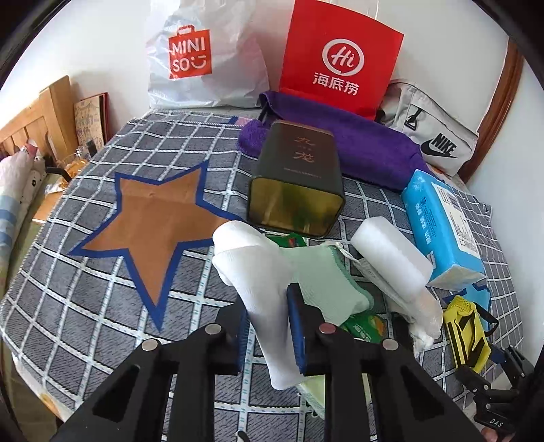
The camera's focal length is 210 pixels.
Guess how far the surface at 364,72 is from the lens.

That's 0.295 m.

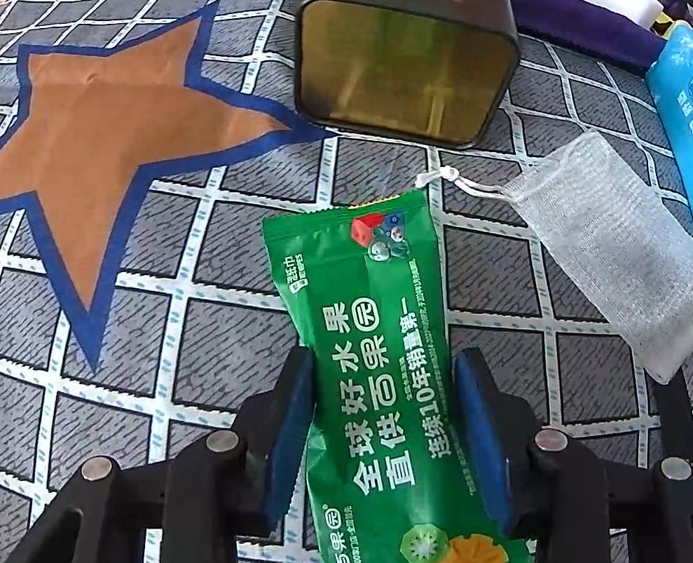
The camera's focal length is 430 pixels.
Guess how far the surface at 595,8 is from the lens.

That's 0.195 m.

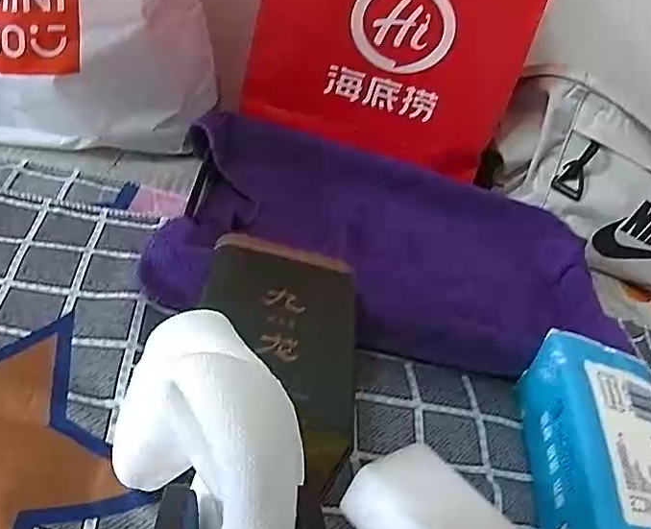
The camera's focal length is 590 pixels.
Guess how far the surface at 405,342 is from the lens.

That's 0.365 m.

